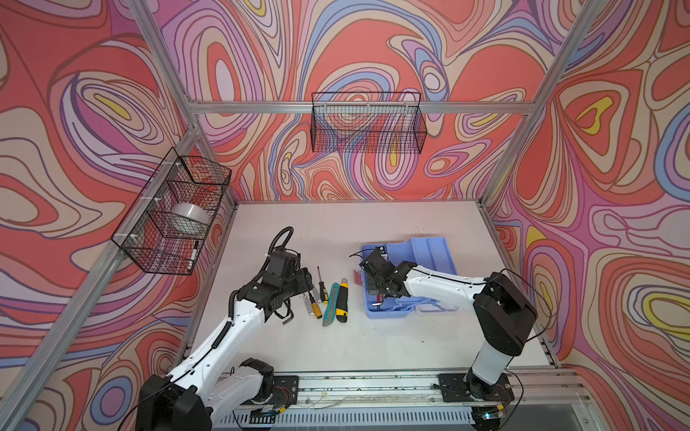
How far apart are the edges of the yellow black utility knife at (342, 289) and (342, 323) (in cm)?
11.5
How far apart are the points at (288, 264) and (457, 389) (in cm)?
59.3
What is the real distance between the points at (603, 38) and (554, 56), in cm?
12.8
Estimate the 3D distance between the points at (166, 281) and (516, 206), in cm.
128.3
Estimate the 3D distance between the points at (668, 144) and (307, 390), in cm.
103.7
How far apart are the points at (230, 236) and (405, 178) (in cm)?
81.1
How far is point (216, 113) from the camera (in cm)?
95.1
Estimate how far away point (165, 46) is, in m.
0.782
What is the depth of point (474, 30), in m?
0.785
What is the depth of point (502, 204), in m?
1.160
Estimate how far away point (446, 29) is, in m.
0.785
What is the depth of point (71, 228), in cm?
53.7
